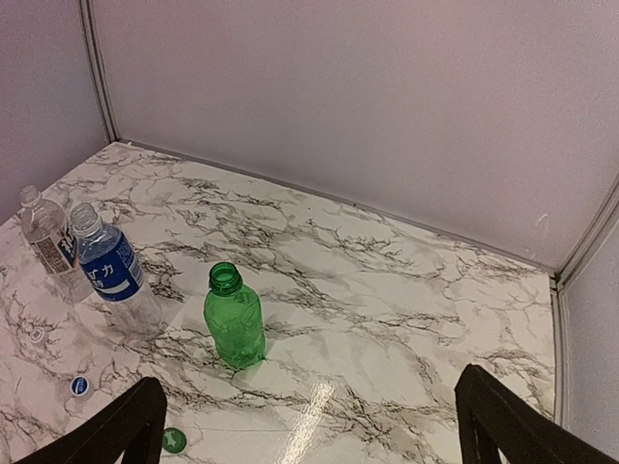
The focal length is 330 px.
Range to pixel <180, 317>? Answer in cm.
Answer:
Its depth is about 43.5cm.
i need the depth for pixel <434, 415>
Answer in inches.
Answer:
It's about 13.3in away.
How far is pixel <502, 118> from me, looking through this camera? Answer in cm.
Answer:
The depth is 43.1cm.
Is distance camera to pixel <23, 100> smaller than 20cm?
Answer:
No
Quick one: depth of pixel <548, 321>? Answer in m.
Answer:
Estimated at 0.429m.
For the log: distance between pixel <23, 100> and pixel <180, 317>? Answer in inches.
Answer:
Approximately 26.6in.
